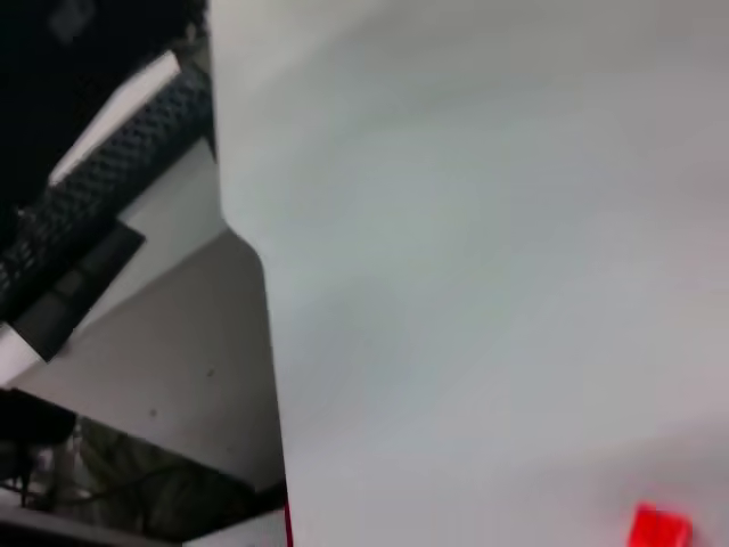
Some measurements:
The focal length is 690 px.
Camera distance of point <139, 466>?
1111 millimetres
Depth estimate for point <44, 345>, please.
771 millimetres
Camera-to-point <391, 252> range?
340 millimetres
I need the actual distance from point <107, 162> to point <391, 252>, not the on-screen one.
624 millimetres
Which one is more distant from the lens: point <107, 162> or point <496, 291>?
point <107, 162>
